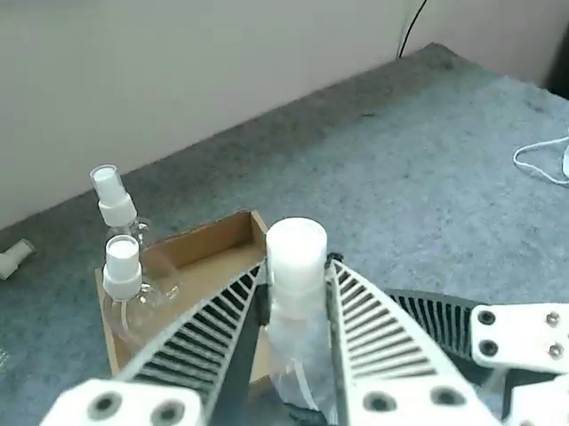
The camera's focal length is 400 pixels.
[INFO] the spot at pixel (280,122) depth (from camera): 57 centimeters
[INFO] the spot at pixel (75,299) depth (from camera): 38 centimeters
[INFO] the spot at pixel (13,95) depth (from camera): 39 centimeters
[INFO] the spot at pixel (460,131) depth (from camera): 53 centimeters
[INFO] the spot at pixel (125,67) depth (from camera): 44 centimeters
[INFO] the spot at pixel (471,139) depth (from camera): 52 centimeters
